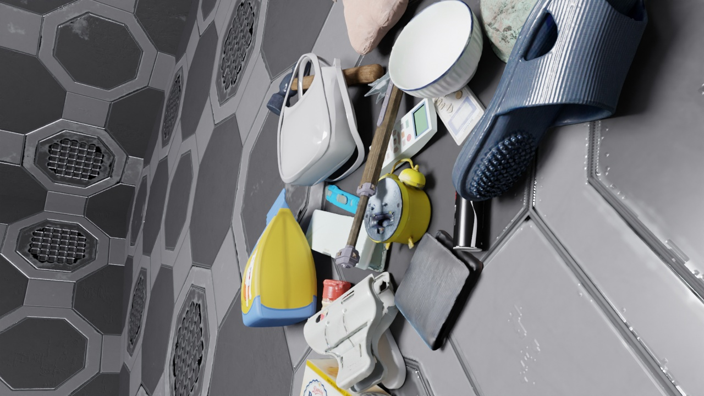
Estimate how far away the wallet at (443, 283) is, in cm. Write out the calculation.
Opposite edges: (469, 253), (422, 340)
Physical size ~ 11.4 cm
Size in pixels = sqrt((469 - 422)**2 + (340 - 253)**2) = 99 px
Focal length ~ 500 px
Depth = focal length * physical size / size in pixels = 500 * 11.4 / 99 = 57.6 cm
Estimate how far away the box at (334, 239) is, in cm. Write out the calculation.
Opposite edges: (308, 225), (386, 254)
Physical size ~ 12.5 cm
Size in pixels = sqrt((386 - 308)**2 + (254 - 225)**2) = 83 px
Depth = focal length * physical size / size in pixels = 500 * 12.5 / 83 = 75.3 cm
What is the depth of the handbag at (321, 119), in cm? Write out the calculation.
Opposite edges: (311, 52), (311, 186)
Physical size ~ 21.9 cm
Size in pixels = 186 - 52 = 134 px
Depth = focal length * physical size / size in pixels = 500 * 21.9 / 134 = 81.7 cm
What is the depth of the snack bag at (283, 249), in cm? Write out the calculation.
Opposite edges: (284, 188), (283, 326)
Physical size ~ 23.0 cm
Size in pixels = sqrt((284 - 283)**2 + (326 - 188)**2) = 138 px
Depth = focal length * physical size / size in pixels = 500 * 23.0 / 138 = 83.3 cm
